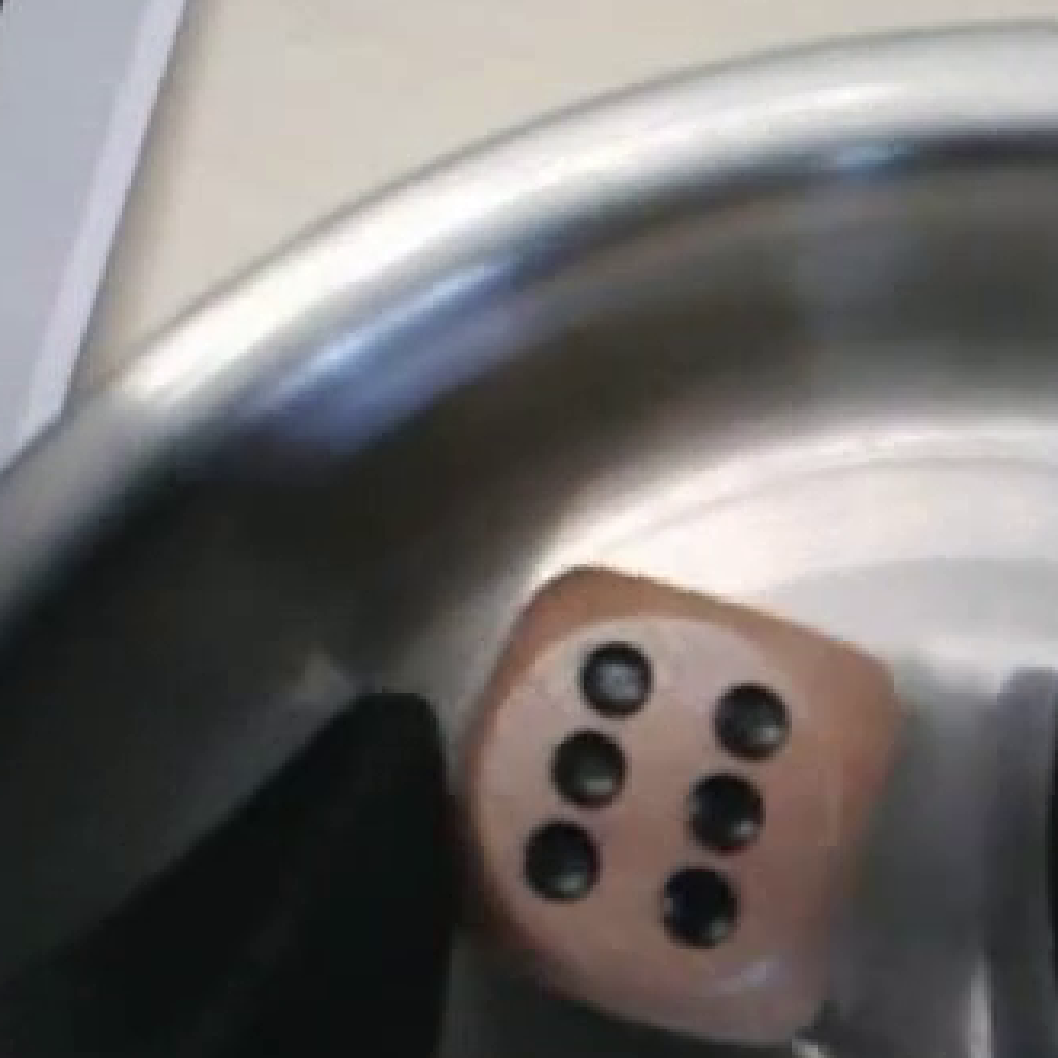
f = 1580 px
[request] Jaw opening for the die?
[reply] 2.8 cm
